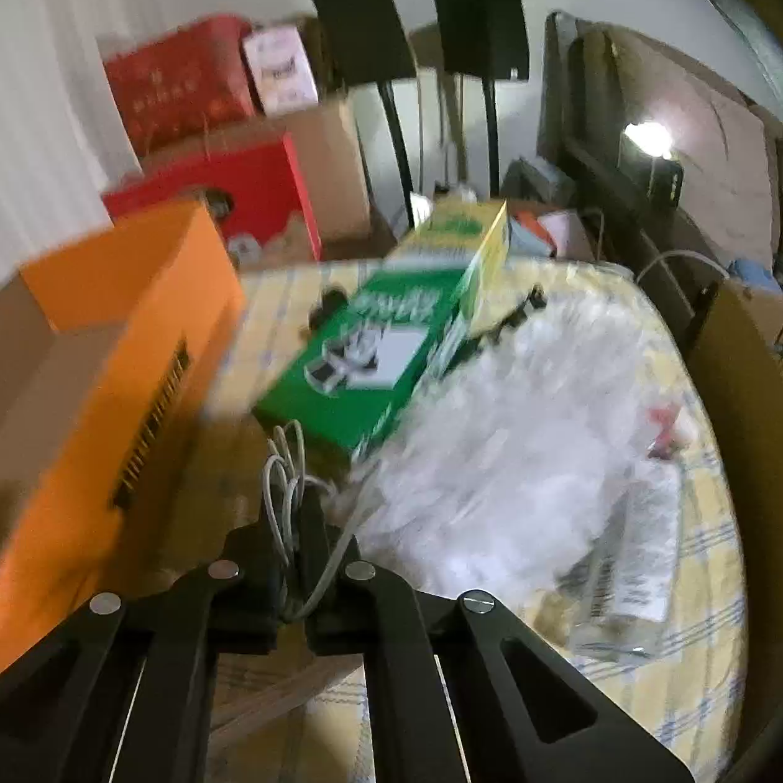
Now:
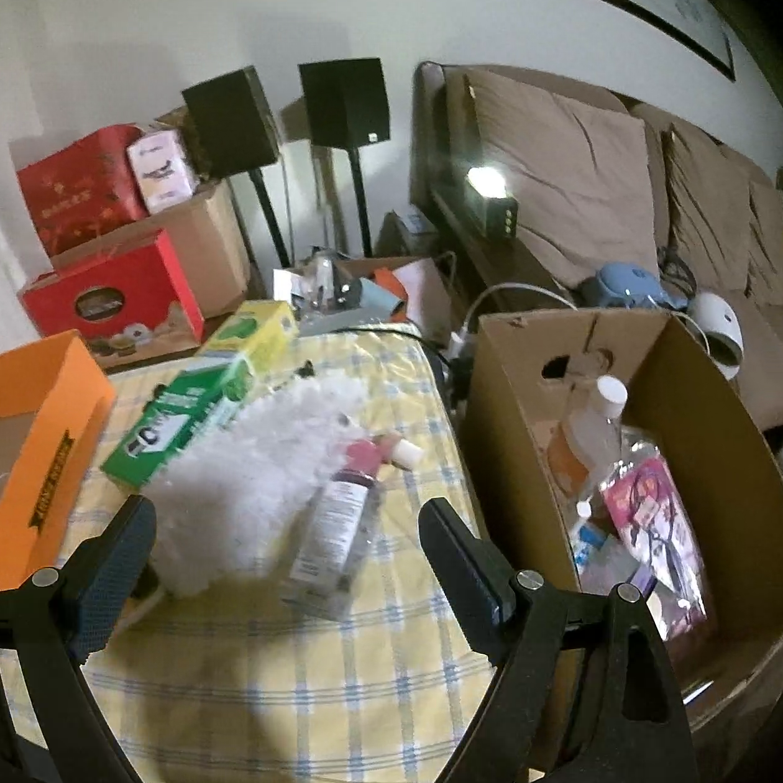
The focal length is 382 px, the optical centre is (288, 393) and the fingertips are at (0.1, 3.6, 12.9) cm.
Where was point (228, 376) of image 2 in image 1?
[466, 283]
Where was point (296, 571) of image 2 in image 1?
[620, 601]
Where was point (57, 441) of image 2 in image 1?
[167, 356]
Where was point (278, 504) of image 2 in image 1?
[598, 489]
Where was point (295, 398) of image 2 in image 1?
[594, 328]
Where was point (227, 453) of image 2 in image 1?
[525, 396]
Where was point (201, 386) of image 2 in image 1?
[431, 289]
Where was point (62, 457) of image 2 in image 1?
[172, 384]
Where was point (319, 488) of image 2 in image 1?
[628, 469]
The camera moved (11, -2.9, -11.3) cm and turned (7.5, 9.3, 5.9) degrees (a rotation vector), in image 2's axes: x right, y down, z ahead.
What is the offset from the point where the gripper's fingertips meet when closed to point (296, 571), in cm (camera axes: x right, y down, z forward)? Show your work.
Same point in image 1: (620, 601)
Lens distortion: too large to triangulate
Depth by eye ≈ 20.6 cm
Right of the camera ≈ 0.5 cm
Down from the camera ≈ 10.4 cm
From the fingertips = (right, down, depth) - fingertips = (0.5, 10.4, 20.6) - (0.1, 3.6, 12.9) = (0.4, 6.8, 7.7) cm
Between the fingers? no
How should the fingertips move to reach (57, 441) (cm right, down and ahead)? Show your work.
Same point in image 1: (167, 356)
Lens distortion: too large to triangulate
Depth by eye ≈ 28.5 cm
Right of the camera ≈ -20.0 cm
Down from the camera ≈ 4.1 cm
From the fingertips = (right, down, depth) - fingertips = (-20.0, 4.1, 28.5) - (0.1, 3.6, 12.9) = (-20.1, 0.5, 15.6) cm
Between the fingers? no
